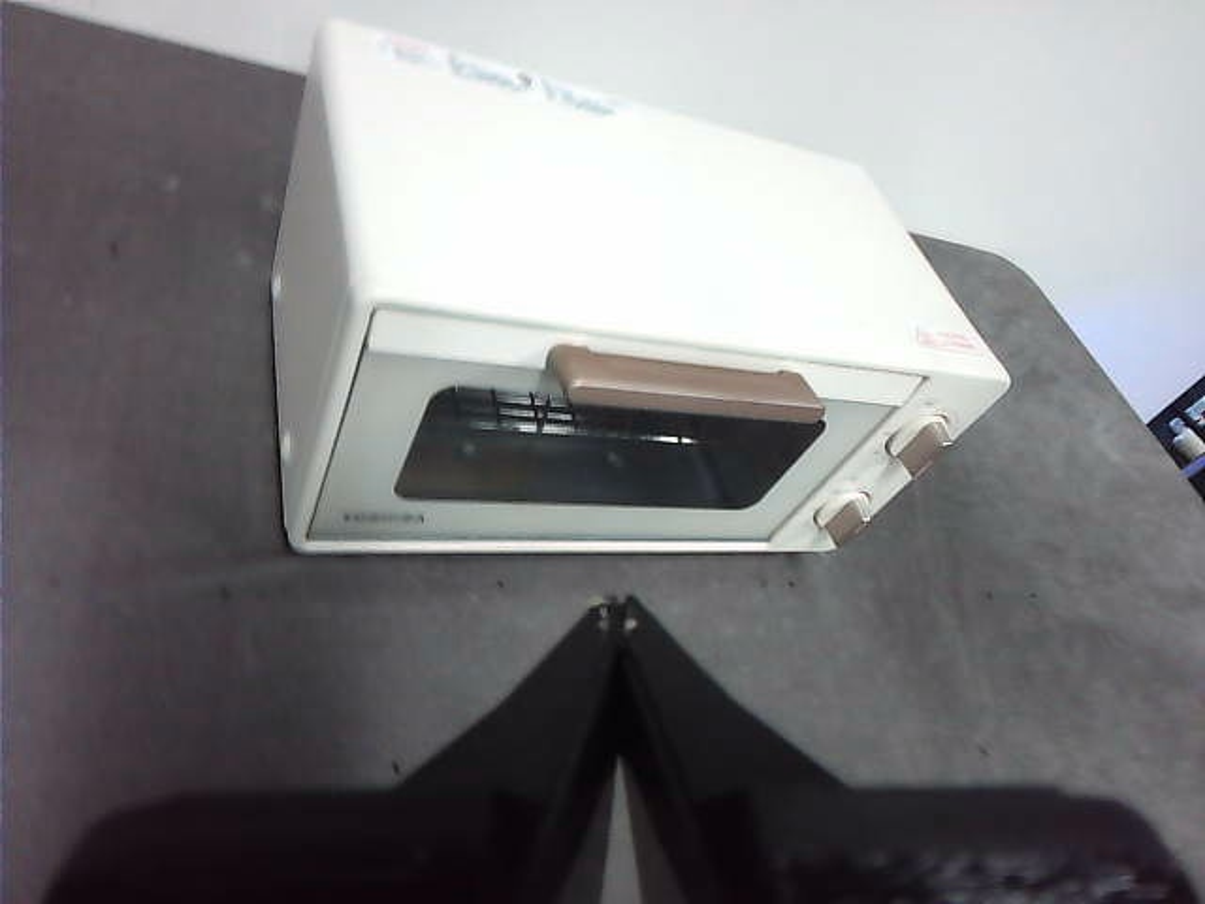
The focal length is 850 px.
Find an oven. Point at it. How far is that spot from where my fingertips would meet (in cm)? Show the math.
Where the fingertips would meet: pixel (623, 658), depth ~ 12.3 cm
Oven: pixel (603, 321), depth ~ 35.9 cm
Ahead = object depth - fingertip depth = 35.9 - 12.3 = 23.6 cm
Right of the fingertips ~ -0.7 cm
Down from the fingertips ~ -8.5 cm
Total distance = sqrt(ahead**2 + right**2 + down**2) = sqrt(23.6**2 + (-0.7)**2 + (-8.5)**2) = 25.1 cm
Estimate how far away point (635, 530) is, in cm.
51.1
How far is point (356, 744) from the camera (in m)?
0.409
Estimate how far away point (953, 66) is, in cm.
90.0
